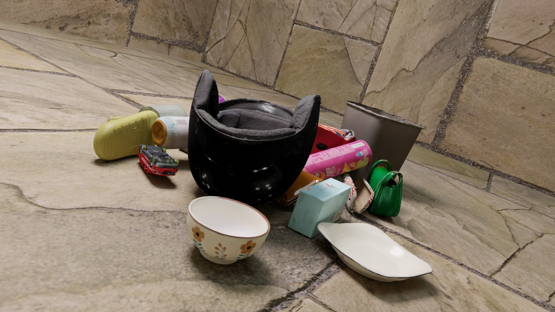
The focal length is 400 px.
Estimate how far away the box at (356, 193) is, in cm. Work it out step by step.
Edge pixels: (359, 178), (358, 213)
Actual size ≈ 8.4 cm
Apparent size = √((359 − 358)² + (213 − 178)²) = 35 px
Depth = focal length × actual size ÷ apparent size = 400 × 8.4 ÷ 35 = 96.0 cm
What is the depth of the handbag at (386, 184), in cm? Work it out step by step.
Edge pixels: (385, 159), (383, 215)
Actual size ≈ 13.5 cm
Apparent size = √((385 − 383)² + (215 − 159)²) = 56 px
Depth = focal length × actual size ÷ apparent size = 400 × 13.5 ÷ 56 = 96.4 cm
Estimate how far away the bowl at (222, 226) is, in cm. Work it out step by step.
Edge pixels: (186, 227), (270, 227)
Actual size ≈ 11.3 cm
Apparent size = 270 − 186 = 84 px
Depth = focal length × actual size ÷ apparent size = 400 × 11.3 ÷ 84 = 53.8 cm
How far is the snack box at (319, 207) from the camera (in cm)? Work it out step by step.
Edge pixels: (332, 178), (305, 236)
Actual size ≈ 12.3 cm
Apparent size = √((332 − 305)² + (236 − 178)²) = 64 px
Depth = focal length × actual size ÷ apparent size = 400 × 12.3 ÷ 64 = 76.9 cm
